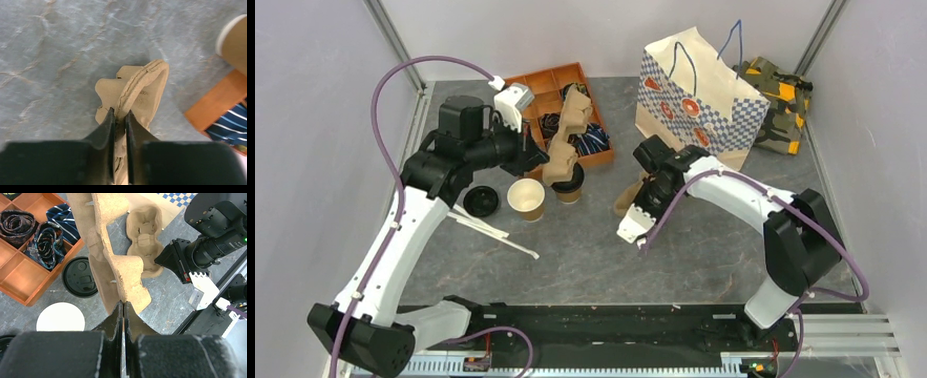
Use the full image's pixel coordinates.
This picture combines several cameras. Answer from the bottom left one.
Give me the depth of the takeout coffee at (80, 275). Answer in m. 0.310 metres
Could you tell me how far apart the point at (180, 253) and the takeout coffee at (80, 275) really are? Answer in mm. 213 millimetres
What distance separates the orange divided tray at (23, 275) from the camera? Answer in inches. 14.5 inches
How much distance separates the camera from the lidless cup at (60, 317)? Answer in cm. 30.0 centimetres
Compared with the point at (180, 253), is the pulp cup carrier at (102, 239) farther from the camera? No
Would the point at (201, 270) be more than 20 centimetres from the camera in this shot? Yes
